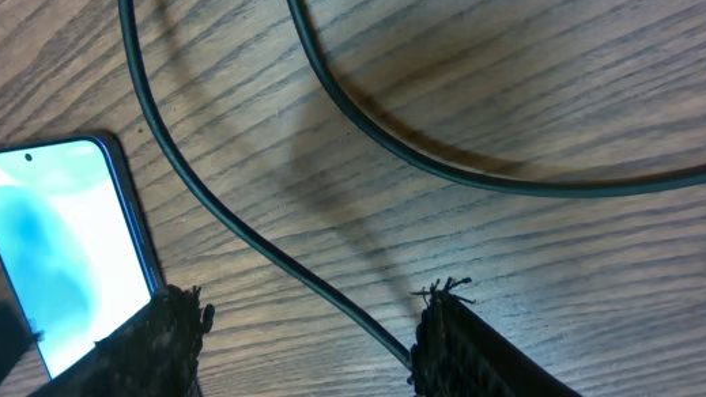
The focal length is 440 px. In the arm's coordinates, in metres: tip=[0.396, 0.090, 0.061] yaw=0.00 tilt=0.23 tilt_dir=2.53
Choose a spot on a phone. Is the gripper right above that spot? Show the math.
Phone: at (52, 188)
Going straight down, the gripper lands at: (352, 191)
Gap right in the image ≈ -0.121 m
Gap up in the image ≈ -0.006 m
Image right, in the arm's axes = (cos(yaw), sin(yaw)) = (cos(0.00), sin(0.00)) = (1.000, 0.000)
Image up, in the arm's axes = (-sin(yaw), cos(yaw)) = (0.000, 1.000)
Move = gap right × image right + gap up × image up = -0.121 × (1.000, 0.000) + (-0.006) × (0.000, 1.000) = (-0.121, -0.006) m
Target = tip + move = (0.396, 0.090) + (-0.121, -0.006) = (0.275, 0.084) m
Distance to move = √((-0.121)² + (-0.006)²) = 0.121 m
Lined up (within 0.02 m)? 0.121 ≥ 0.02, so no
